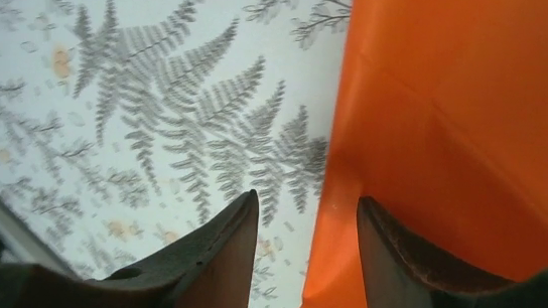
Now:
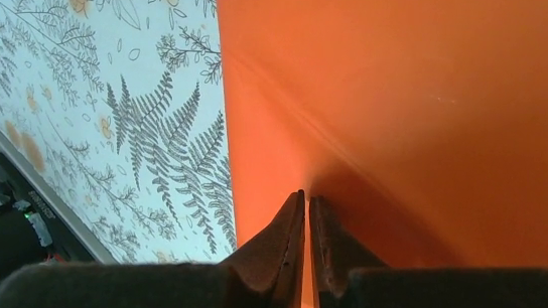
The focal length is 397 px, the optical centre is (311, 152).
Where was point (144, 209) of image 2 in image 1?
[103, 170]
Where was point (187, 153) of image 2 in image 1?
[195, 104]
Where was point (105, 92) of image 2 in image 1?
[73, 16]
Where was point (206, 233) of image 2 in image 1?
[197, 200]
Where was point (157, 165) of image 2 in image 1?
[140, 116]
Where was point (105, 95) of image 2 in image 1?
[72, 20]
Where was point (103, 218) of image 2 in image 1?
[25, 180]
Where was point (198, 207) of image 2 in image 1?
[194, 170]
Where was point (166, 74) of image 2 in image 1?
[187, 4]
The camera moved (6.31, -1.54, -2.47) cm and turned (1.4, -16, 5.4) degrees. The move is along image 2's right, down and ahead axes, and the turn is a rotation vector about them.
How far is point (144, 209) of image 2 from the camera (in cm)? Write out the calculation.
Match in image 1: (103, 170)
Lens distortion: small
With the camera's turn undone = (103, 170) rotated by (-1.4, 16, -5.4) degrees = (231, 190)
Parallax in x = 231 - 144 = 87 px
Pixels from centre = 231 - 311 = -80 px
Depth = (focal length · move right - pixels from centre · move ahead) / parallax = (397 · 6.31 - (-80) · (-2.47)) / 87 = (2505.07 - 197.6) / 87 = 2307.47 / 87 = 26.5 cm
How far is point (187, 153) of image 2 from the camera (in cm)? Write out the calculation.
Match in image 1: (195, 104)
Lens distortion: small
With the camera's turn undone = (195, 104) rotated by (-1.4, 16, -5.4) degrees = (306, 121)
Parallax in x = 306 - 187 = 119 px
Pixels from centre = 306 - 311 = -5 px
Depth = (focal length · move right - pixels from centre · move ahead) / parallax = (397 · 6.31 - (-5) · (-2.47)) / 119 = (2505.07 - 12.35) / 119 = 2492.72 / 119 = 20.9 cm
